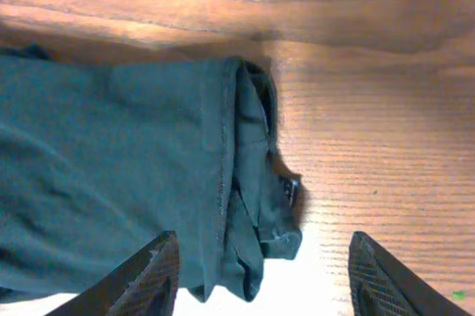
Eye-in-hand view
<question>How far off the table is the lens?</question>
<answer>218 mm</answer>
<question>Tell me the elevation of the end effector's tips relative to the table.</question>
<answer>125 mm</answer>
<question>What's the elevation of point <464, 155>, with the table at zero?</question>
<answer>0 mm</answer>
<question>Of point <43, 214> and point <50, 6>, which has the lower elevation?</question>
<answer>Point <50, 6></answer>
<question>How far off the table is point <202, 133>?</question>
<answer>44 mm</answer>
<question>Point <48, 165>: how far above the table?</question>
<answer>42 mm</answer>
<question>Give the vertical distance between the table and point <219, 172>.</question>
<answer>42 mm</answer>
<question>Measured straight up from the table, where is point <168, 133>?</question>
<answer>42 mm</answer>
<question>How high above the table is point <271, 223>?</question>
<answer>24 mm</answer>
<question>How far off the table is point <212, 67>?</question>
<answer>49 mm</answer>
